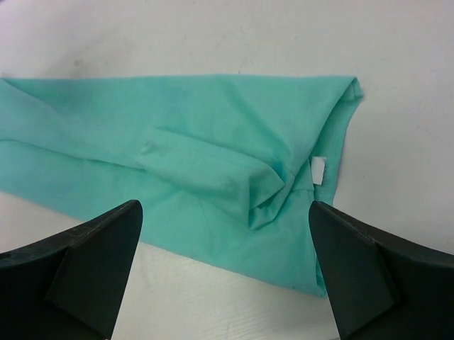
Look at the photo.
Relative to the end effector, the small white label falls on the right.
Looking down the gripper's axis, the fingertips are behind the small white label by 8.8 cm.
